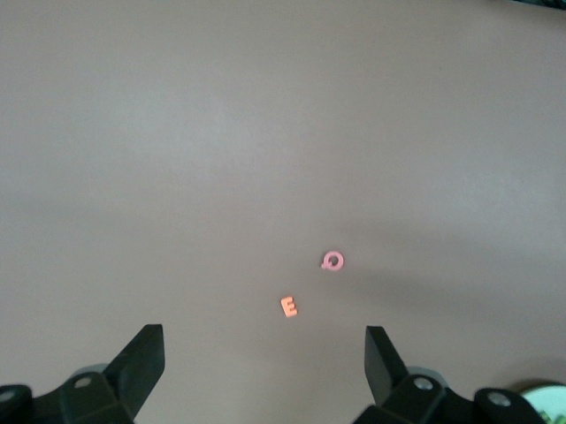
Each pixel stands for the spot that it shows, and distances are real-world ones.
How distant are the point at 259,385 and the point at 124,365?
568mm

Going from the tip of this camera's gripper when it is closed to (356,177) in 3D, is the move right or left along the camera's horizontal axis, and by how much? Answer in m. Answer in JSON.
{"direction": "right", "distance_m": 0.129}

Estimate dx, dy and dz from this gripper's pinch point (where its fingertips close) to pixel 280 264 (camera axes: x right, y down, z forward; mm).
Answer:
(2, 22, 431)

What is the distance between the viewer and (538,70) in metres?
0.54

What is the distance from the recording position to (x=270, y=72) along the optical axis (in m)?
0.56

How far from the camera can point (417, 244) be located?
577 mm

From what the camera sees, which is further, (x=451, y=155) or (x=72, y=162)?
(x=72, y=162)

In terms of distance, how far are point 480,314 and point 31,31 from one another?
35.67 inches

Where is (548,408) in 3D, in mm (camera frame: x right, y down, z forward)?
(448, 329, 582)

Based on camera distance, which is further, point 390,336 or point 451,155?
point 390,336

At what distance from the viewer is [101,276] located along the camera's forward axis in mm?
617

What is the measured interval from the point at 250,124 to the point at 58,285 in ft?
1.50

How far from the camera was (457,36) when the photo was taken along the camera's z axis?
53.9cm

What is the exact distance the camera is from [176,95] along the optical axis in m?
0.57

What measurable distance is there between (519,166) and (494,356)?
328mm

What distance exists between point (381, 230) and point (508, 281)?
233 mm

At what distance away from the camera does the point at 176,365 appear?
0.63 metres

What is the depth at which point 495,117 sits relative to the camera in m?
0.55

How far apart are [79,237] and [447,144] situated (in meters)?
0.66

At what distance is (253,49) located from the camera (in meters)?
0.56

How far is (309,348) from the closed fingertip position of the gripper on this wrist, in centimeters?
48.0

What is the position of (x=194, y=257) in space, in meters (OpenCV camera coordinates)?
(-0.161, 0.074, 0.603)

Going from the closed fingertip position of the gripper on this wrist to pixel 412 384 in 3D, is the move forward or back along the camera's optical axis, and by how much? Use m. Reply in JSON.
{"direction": "back", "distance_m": 0.059}

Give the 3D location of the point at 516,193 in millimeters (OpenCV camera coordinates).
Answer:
(379, -38, 559)
